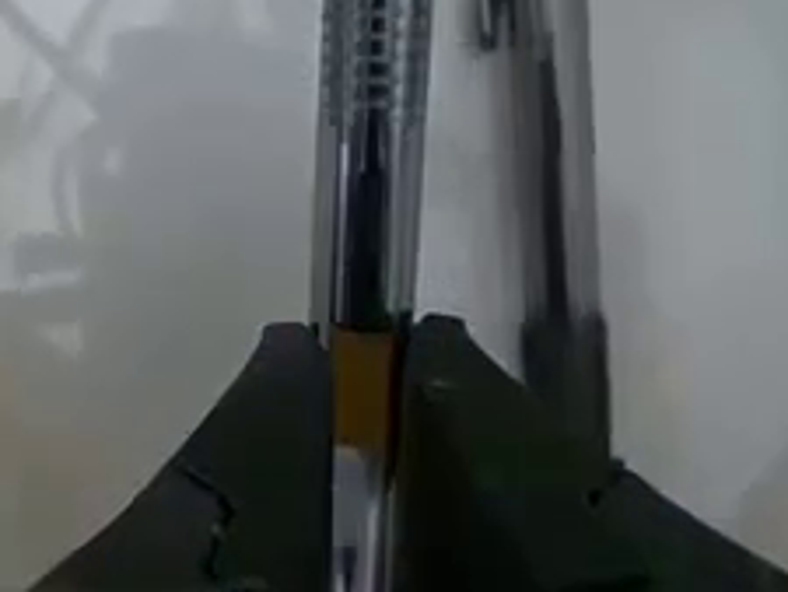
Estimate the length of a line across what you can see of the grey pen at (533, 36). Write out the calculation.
True size ≈ 1.4 cm
Edges: (480, 39), (585, 34)
Apparent size = sqrt((585 - 480)^2 + (39 - 34)^2) = 105 px
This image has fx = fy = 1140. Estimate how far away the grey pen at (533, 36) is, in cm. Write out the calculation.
Depth = focal length * true size / apparent size = 1140 * 1.4 / 105 = 15.2 cm
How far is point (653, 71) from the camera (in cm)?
15.2
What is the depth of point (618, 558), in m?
0.063
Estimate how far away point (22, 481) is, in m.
0.150
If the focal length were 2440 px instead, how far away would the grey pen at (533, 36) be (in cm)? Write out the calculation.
Depth = focal length * true size / apparent size = 2440 * 1.4 / 105 = 32.5 cm
